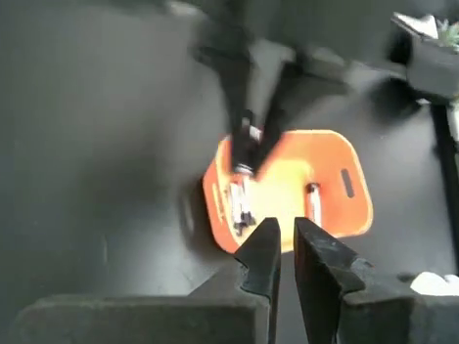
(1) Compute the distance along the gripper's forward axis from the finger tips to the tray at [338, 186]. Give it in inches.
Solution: 9.3 in.
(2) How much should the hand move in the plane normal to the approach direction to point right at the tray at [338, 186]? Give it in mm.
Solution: It's 87 mm right and 80 mm down.
